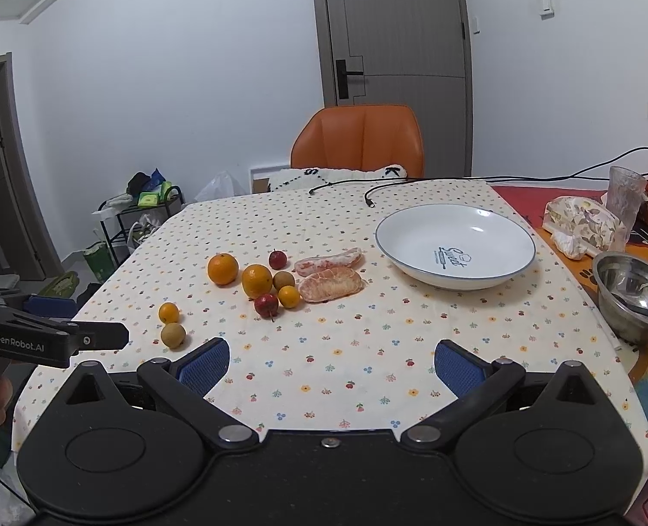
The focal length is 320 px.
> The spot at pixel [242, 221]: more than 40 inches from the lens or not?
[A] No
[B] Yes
A
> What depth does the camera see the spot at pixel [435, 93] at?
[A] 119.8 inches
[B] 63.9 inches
B
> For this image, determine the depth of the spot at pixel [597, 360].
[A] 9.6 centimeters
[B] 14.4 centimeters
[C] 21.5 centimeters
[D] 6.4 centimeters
C
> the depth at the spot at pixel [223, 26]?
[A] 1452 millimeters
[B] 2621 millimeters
A
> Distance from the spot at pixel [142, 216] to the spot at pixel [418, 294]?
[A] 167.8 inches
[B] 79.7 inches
B
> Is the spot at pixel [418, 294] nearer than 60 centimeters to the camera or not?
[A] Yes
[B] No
A
